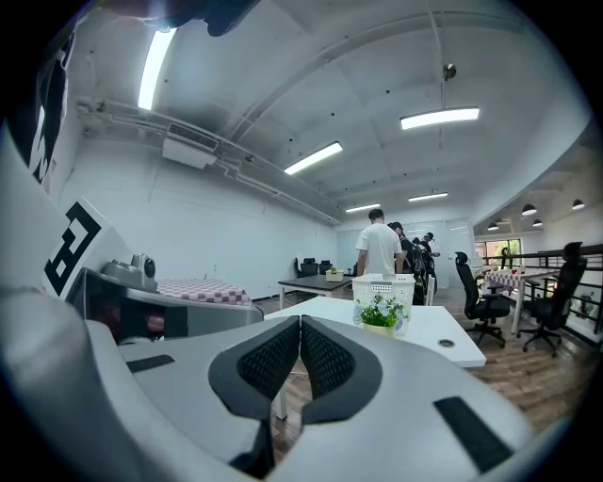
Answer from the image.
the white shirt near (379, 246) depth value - 1.31 m
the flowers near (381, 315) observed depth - 0.36 m
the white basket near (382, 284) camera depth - 0.45 m
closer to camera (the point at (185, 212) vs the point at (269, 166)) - the point at (185, 212)
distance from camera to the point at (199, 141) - 1.65 m
